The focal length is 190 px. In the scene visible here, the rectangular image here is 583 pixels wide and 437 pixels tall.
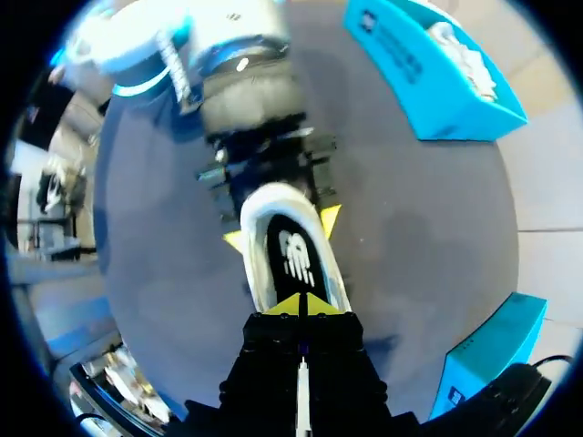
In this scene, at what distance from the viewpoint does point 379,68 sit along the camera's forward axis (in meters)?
0.25

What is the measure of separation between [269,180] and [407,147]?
0.21 metres

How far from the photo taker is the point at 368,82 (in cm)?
25.2

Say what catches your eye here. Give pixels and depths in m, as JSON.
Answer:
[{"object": "dark insole", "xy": [293, 250], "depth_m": 0.191}]

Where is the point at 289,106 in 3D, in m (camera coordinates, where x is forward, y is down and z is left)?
(0.100, -0.071, 0.009)

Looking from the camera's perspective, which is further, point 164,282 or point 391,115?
point 391,115

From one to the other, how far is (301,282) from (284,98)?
0.540 feet

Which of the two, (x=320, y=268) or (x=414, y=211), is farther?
(x=414, y=211)

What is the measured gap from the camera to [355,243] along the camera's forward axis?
23.6cm

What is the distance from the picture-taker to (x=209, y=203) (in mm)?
229

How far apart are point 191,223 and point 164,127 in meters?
0.19

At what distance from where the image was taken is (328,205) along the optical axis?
0.18 metres

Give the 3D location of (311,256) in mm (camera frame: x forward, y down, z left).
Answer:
(184, 32, -7)

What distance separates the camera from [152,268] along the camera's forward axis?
0.22m

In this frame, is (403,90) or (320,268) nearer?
(320,268)

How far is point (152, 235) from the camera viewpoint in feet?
0.73

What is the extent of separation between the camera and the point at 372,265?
236 mm

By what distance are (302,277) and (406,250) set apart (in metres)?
0.15
